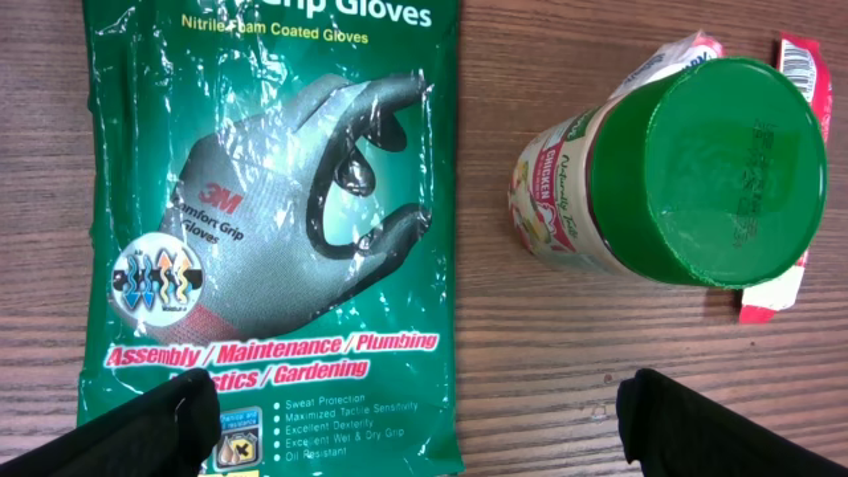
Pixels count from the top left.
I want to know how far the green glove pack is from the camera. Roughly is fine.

The green glove pack sits about 0.16 m away.

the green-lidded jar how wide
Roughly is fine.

Roughly 0.06 m.

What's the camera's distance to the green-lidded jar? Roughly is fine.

I'd estimate 0.12 m.

